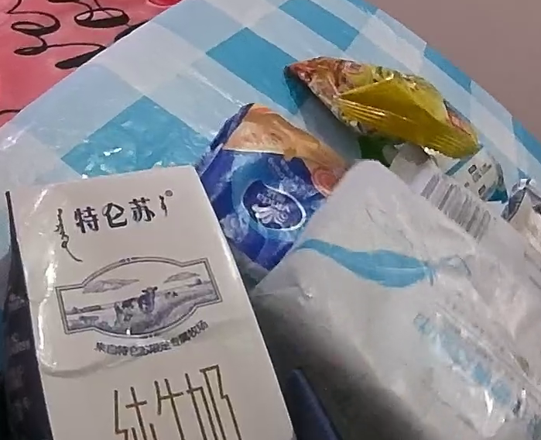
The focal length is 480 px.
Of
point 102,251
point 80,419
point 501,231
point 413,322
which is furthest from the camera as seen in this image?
point 501,231

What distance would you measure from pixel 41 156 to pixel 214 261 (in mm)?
83

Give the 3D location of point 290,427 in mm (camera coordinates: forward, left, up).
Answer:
(102, -6, -47)

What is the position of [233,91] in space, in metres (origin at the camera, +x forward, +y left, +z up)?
(0.228, 0.016, 0.063)

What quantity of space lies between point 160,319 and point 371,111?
0.129 m

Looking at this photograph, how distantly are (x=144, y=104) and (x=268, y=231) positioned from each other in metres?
0.078

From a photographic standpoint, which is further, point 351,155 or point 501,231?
point 351,155

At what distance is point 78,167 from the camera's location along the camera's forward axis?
159 millimetres

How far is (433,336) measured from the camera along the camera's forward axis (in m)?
0.129

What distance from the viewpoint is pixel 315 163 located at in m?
0.198

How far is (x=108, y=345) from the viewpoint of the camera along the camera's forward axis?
0.315ft

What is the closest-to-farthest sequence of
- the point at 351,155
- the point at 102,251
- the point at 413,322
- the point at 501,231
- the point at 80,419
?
1. the point at 80,419
2. the point at 102,251
3. the point at 413,322
4. the point at 501,231
5. the point at 351,155

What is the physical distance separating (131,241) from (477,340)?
4.24 inches

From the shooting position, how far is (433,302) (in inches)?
5.40

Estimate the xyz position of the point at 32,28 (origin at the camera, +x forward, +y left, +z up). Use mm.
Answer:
(375, 210, 184)

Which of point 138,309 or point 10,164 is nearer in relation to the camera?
point 138,309

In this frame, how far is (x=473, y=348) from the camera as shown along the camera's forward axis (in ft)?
0.439

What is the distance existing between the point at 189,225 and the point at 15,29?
368mm

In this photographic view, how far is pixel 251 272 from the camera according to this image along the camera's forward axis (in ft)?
0.526

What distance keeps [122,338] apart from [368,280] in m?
0.068

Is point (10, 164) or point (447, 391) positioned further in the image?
point (10, 164)

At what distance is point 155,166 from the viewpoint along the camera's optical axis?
0.176 metres

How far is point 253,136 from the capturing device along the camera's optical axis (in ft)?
0.612
